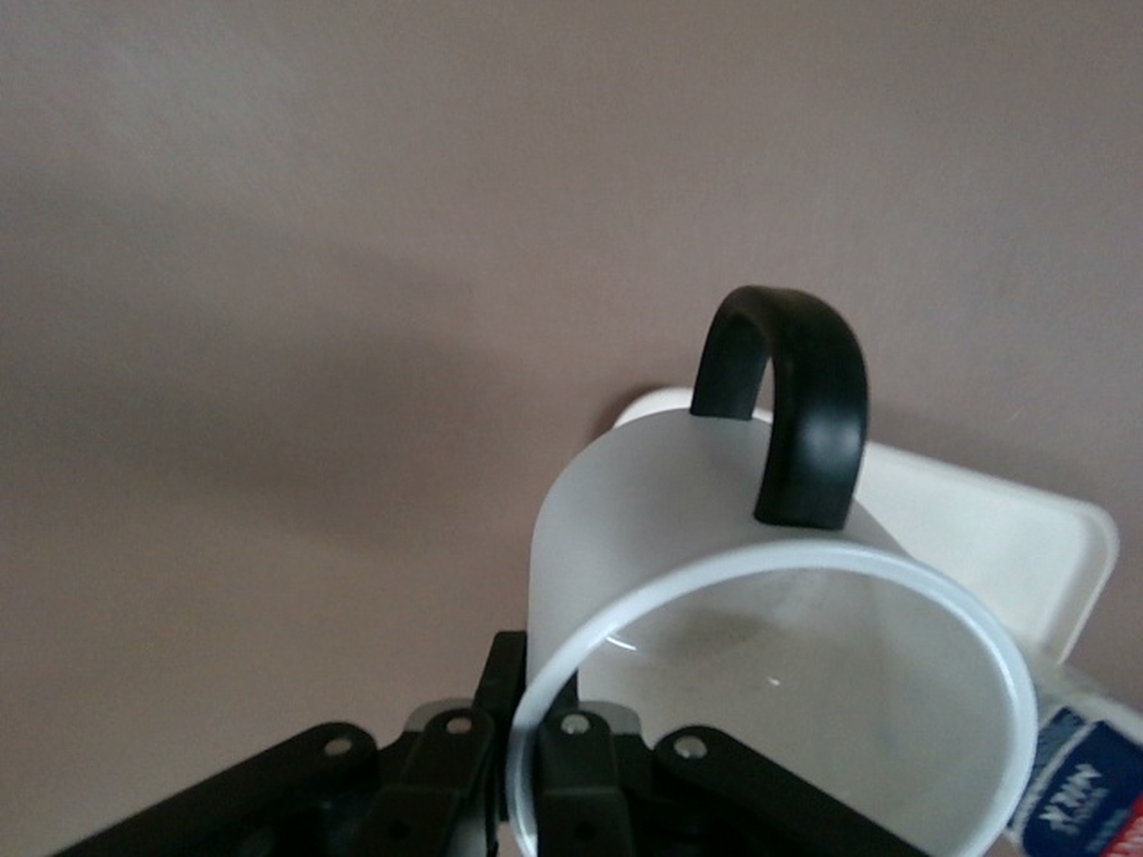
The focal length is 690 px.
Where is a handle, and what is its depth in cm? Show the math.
Pixel: (788, 325)
Endpoints: (759, 518), (803, 294)
Size in the image = sqrt((803 - 759)^2 + (518 - 294)^2) = 228 px
Real size ≈ 4.0 cm
Depth = focal length * real size / size in the image = 690 * 4.0 / 228 = 12.1 cm
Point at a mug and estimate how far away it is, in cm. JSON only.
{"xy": [867, 695], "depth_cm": 16.2}
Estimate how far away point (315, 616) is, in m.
0.362
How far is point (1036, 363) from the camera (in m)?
0.373
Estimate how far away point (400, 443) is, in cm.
34.5
